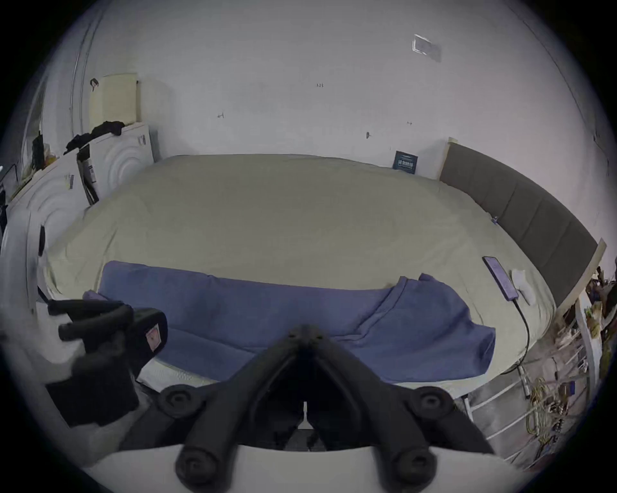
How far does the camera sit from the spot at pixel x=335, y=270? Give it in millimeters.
307 millimeters

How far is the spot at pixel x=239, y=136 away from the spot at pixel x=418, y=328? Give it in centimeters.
131.8 centimeters

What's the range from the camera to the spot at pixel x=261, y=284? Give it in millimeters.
261 millimeters

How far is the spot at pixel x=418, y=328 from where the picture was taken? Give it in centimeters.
19.0 centimeters

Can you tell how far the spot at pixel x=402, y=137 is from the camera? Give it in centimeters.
96.9 centimeters

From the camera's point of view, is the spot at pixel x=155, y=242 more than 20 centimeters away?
yep

